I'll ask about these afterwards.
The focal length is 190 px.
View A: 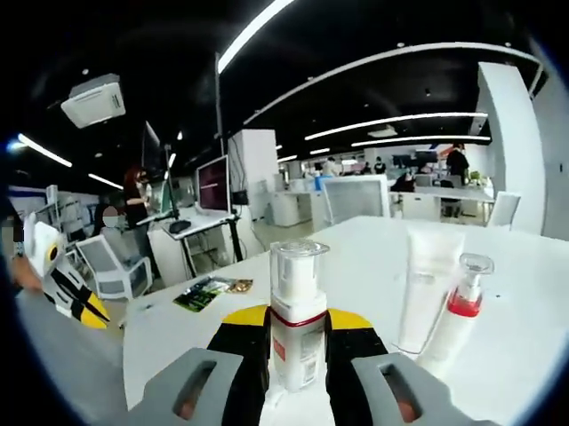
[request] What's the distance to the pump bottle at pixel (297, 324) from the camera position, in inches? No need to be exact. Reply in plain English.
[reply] Somewhere near 4 inches.
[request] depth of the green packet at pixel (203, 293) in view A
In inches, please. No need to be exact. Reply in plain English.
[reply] Somewhere near 16 inches.
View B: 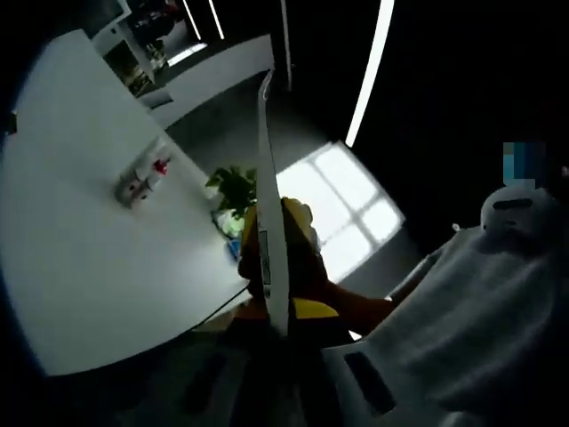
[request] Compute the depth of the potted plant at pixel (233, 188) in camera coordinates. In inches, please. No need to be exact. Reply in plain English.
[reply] 45 inches.
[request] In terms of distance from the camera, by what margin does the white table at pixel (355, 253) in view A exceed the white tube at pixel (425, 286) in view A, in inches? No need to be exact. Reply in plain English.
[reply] by 16 inches
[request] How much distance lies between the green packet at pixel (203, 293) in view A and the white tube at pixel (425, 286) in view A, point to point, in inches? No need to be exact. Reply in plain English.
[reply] I get 18 inches.
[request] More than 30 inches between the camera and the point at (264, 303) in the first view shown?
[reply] no
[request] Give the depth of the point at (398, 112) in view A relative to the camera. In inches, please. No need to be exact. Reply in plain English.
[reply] 133 inches.
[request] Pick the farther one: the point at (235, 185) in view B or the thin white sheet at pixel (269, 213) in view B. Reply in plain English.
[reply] It would be the point at (235, 185) in view B.
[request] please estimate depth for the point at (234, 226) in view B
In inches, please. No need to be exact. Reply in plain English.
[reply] The camera is 50 inches from the point at (234, 226) in view B.
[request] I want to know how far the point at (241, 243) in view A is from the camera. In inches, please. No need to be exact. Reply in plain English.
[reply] 80 inches from the camera.
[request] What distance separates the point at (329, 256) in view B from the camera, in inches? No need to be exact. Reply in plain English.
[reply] Around 96 inches.
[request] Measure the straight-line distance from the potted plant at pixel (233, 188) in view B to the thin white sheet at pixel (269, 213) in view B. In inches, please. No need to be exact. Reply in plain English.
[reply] Just about 44 inches.
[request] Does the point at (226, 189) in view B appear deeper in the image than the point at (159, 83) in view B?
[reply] no
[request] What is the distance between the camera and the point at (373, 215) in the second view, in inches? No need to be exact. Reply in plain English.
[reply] The depth is 101 inches.
